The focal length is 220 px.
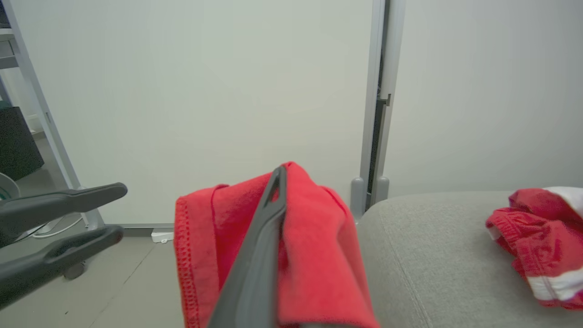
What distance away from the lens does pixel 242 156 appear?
700 millimetres

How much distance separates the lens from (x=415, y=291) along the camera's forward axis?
10.29 inches

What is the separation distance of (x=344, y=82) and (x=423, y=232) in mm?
426

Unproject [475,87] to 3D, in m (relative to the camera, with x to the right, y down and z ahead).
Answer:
(0.512, -0.208, 0.593)

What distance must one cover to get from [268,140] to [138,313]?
1.960 ft

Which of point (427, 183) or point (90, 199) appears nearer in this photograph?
point (90, 199)

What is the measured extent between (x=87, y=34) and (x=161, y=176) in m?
0.440

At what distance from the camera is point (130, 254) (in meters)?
0.788

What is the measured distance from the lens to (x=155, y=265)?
2.429 ft

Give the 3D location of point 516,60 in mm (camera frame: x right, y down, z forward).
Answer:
(608, -275, 558)

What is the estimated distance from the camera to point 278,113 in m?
0.643

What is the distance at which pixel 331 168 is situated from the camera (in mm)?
711

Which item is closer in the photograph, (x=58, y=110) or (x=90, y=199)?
(x=90, y=199)

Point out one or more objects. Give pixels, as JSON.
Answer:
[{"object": "red garment", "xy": [314, 255]}]

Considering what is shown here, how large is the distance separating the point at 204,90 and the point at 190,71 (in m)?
0.061

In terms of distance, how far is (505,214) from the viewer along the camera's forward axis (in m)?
0.251

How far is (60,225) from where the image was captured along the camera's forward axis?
956 millimetres

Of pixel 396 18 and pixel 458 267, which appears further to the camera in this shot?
pixel 396 18
